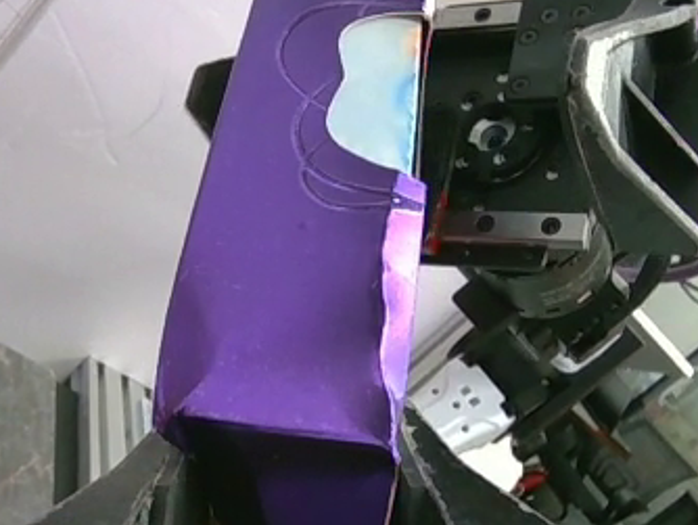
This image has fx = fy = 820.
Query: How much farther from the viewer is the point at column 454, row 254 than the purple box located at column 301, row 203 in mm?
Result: Looks like 121mm.
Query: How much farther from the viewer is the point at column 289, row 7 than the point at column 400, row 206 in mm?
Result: Looks like 33mm.
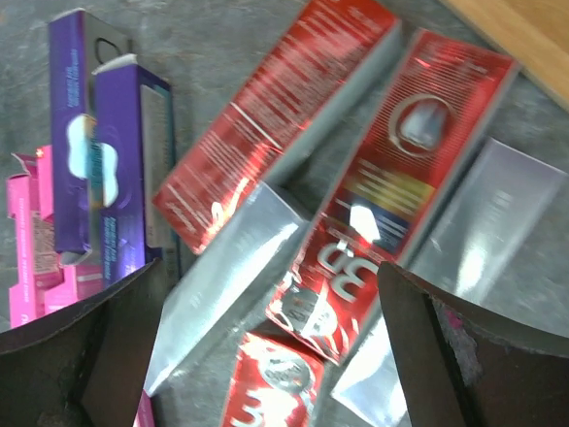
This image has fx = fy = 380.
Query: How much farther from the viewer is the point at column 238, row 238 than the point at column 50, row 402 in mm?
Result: Looks like 171mm.
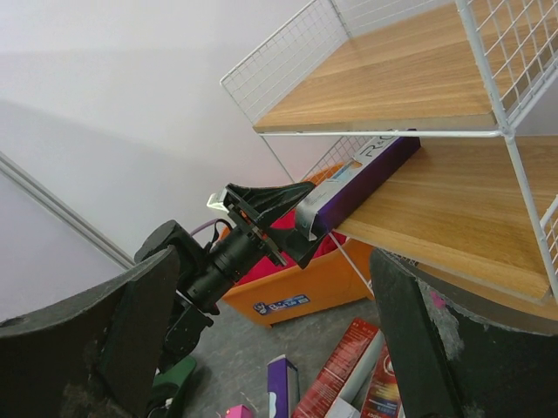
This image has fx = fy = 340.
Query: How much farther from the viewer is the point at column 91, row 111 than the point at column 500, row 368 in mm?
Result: Looks like 690mm.
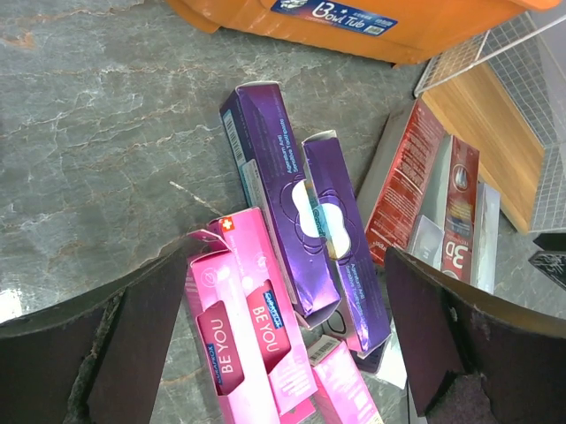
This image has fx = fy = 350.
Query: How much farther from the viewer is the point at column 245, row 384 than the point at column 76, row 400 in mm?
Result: Looks like 174mm.
